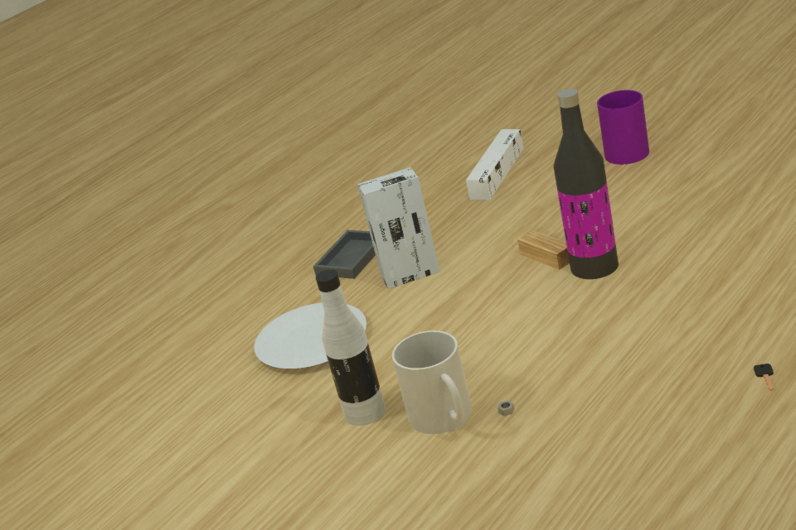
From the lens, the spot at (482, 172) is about 7 feet away.
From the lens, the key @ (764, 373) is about 5 feet away.
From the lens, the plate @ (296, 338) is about 6 feet away.
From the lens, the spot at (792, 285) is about 6 feet away.
